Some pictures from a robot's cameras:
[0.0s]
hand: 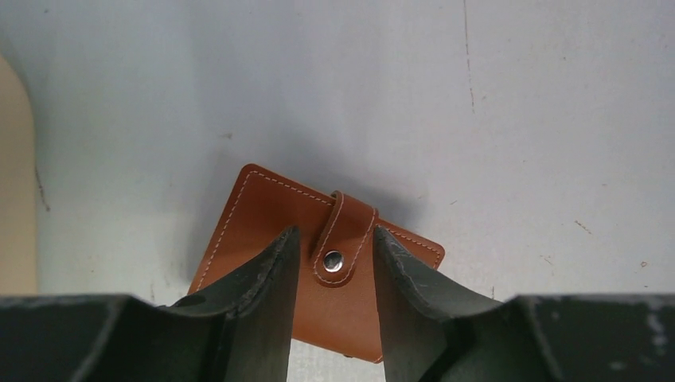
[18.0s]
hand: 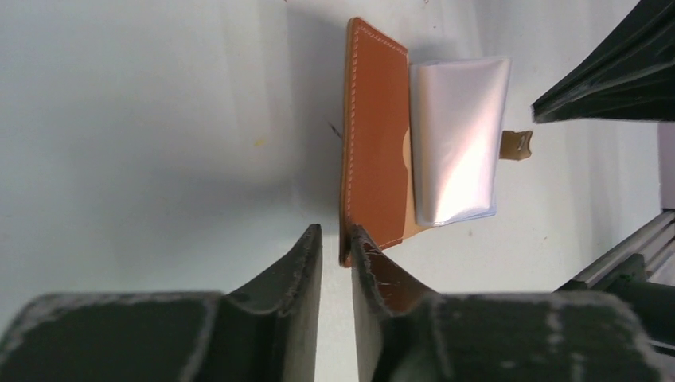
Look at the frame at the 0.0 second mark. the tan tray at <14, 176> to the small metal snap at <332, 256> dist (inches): 5.2
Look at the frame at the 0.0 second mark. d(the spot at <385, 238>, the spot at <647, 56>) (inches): 7.1
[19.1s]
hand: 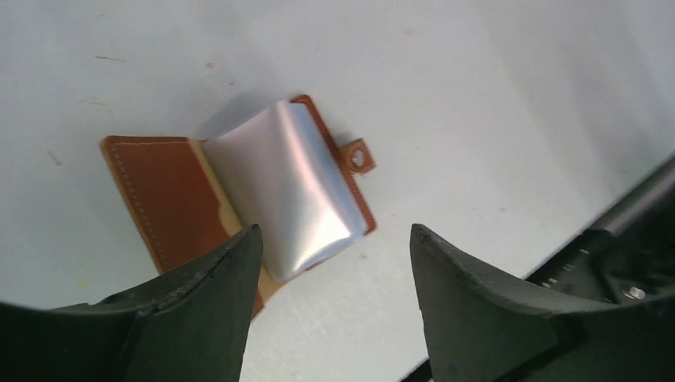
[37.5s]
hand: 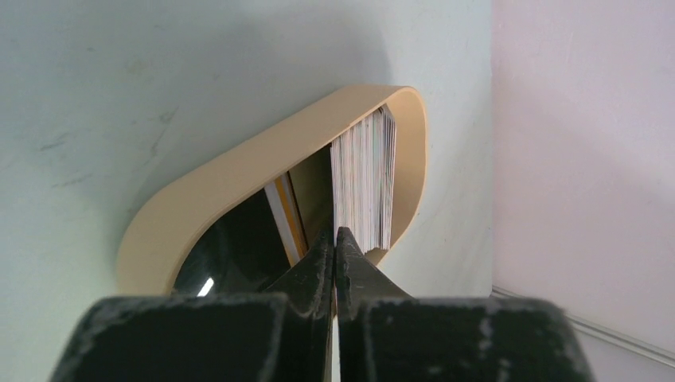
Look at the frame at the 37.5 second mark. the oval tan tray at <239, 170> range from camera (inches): 5.3
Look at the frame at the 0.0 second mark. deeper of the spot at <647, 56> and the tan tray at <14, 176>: spot at <647, 56>
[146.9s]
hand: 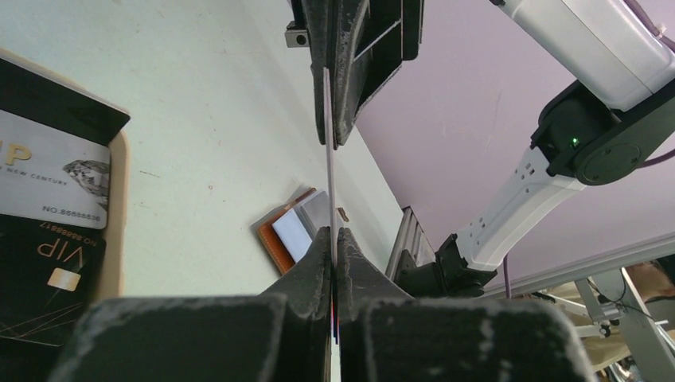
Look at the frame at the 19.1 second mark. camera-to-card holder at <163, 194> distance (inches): 6.0
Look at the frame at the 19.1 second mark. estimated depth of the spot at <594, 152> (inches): 11.5
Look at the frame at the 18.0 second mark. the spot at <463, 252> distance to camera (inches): 9.6
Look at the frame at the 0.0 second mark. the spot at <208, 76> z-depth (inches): 5.9
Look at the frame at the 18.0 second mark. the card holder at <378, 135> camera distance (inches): 6.6
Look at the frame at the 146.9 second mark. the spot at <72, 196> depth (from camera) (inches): 6.9
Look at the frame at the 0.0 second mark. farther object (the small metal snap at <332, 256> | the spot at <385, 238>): small metal snap at <332, 256>
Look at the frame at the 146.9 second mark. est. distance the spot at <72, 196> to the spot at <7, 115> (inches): 1.9
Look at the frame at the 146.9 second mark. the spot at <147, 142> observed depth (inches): 10.6
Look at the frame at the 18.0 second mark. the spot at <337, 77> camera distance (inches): 7.1
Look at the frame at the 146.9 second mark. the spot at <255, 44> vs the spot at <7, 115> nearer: spot at <7, 115>
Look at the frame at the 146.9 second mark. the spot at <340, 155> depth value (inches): 24.4
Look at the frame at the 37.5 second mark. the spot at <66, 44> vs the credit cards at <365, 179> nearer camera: spot at <66, 44>
